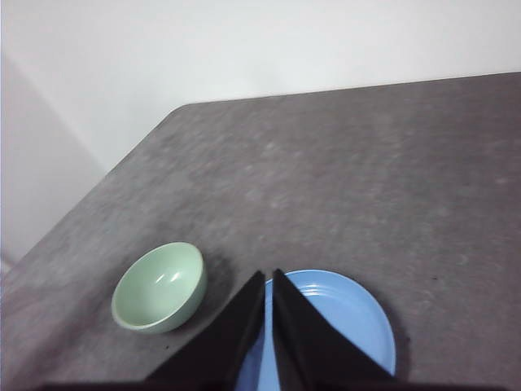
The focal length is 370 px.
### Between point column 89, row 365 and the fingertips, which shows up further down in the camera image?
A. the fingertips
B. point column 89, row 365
B. point column 89, row 365

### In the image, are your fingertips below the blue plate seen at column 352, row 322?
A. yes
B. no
B. no

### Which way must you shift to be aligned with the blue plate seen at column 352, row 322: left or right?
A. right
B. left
A. right

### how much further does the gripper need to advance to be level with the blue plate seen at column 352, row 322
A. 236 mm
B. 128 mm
A. 236 mm

